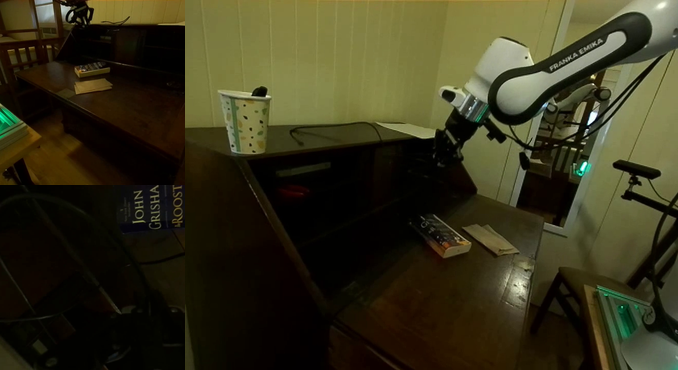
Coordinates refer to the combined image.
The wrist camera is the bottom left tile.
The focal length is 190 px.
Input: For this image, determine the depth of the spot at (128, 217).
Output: approx. 325mm
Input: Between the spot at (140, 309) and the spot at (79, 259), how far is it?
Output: approx. 362mm
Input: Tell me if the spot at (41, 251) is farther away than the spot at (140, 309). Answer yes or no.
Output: yes
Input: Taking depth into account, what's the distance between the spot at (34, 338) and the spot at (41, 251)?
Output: approx. 185mm
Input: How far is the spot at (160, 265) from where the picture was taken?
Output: approx. 385mm
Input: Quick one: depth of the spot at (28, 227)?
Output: approx. 432mm
